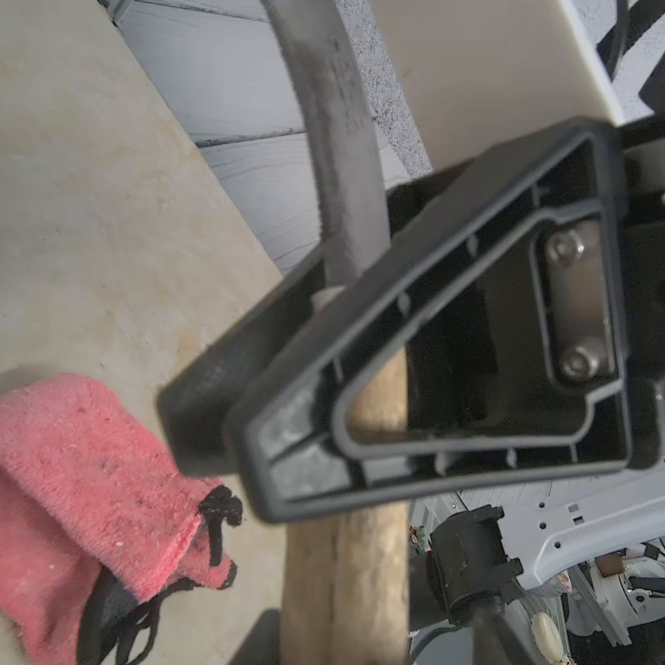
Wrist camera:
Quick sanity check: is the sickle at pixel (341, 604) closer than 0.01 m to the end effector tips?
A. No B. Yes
A. No

